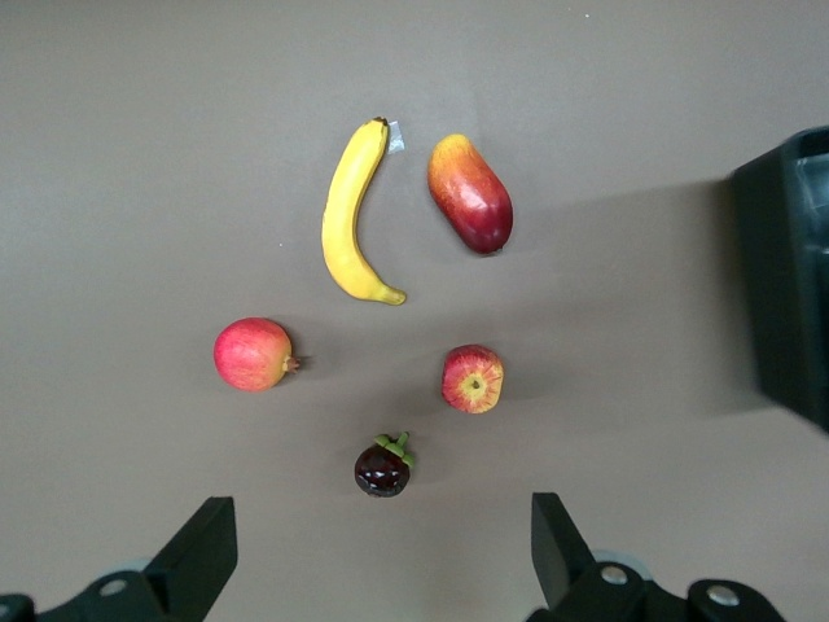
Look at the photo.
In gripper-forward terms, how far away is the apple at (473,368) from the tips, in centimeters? 33.9 centimeters
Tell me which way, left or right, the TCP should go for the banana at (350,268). left
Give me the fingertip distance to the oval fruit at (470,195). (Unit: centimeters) 36.2 centimeters
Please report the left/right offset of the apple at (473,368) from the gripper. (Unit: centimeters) right: 6.5 centimeters
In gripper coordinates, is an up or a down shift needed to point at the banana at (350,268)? up
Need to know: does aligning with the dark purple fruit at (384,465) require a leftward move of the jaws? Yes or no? yes
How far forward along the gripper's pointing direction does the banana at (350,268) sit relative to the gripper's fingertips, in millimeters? 356 millimeters
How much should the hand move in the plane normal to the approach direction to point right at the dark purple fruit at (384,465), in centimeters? left: 2.7 centimeters / down: 13.1 centimeters
